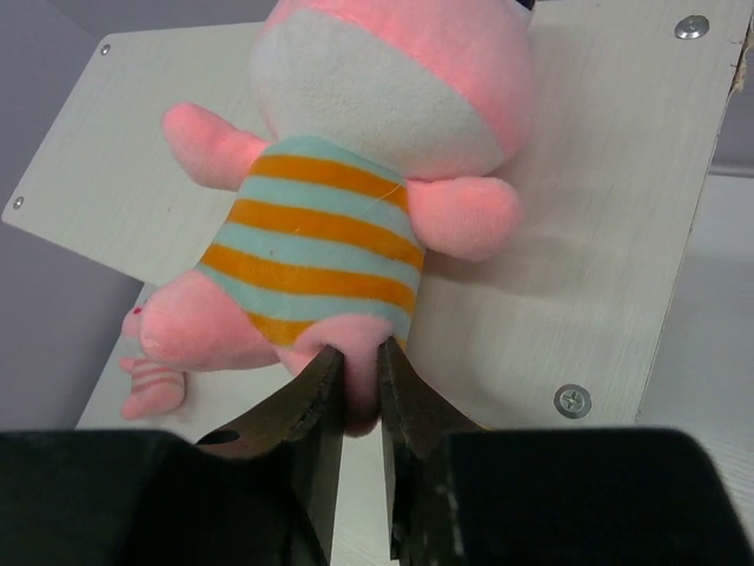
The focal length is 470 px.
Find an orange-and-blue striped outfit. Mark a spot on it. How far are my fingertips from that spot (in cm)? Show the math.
Where the fingertips would meet: pixel (362, 346), depth ≈ 14.9 cm
Orange-and-blue striped outfit: pixel (315, 244), depth ≈ 13.7 cm
Forward = object depth - fingertip depth = 13.7 - 14.9 = -1.2 cm
Right of the fingertips ≈ -1.4 cm
Down from the fingertips ≈ -3.1 cm
Straight-line distance = √(forward² + right² + down²) = √((-1.2)² + (-1.4)² + (-3.1)²) = 3.6 cm
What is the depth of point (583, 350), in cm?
16.3
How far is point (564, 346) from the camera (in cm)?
16.6
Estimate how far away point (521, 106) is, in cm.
15.1
